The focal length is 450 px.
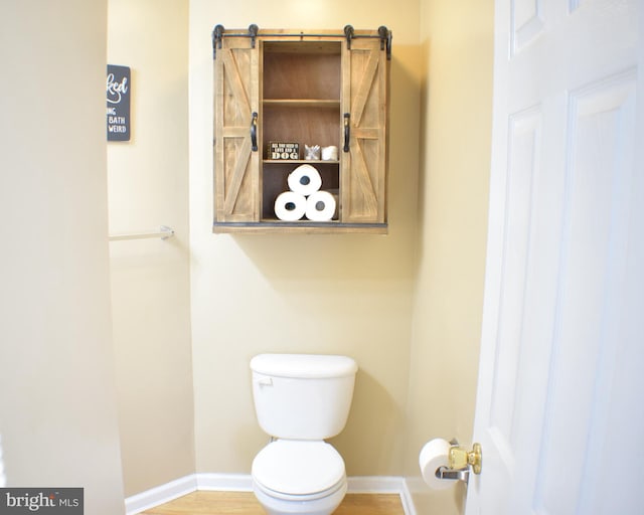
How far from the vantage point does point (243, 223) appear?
1930mm

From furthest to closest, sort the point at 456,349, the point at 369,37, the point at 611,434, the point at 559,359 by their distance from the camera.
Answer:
the point at 369,37, the point at 456,349, the point at 559,359, the point at 611,434

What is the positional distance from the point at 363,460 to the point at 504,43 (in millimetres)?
2087

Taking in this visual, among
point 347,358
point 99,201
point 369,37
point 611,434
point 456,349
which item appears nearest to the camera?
point 611,434

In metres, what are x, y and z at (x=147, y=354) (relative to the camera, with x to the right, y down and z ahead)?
(-0.83, 0.46, 2.16)

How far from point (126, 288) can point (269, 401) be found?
836 millimetres

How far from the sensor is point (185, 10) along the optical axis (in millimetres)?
2119

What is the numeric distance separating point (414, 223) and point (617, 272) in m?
1.72

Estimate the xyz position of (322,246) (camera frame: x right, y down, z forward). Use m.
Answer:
(0.00, -0.05, 2.23)

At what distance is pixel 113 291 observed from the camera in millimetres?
2049

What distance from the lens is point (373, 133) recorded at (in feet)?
6.23

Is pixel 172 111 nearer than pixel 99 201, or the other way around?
pixel 99 201

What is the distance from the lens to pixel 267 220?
1960 millimetres

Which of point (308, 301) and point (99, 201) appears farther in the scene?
point (308, 301)

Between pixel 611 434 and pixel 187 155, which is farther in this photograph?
pixel 187 155

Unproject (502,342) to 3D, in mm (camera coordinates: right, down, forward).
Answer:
(327, 154, 822)

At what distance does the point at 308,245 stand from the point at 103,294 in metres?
1.49

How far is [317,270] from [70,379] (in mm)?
1608

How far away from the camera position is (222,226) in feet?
6.32

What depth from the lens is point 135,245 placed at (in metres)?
2.08

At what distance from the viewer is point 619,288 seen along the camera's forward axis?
50 cm

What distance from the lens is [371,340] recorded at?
2.27m

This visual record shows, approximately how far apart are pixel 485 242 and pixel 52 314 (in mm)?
1058
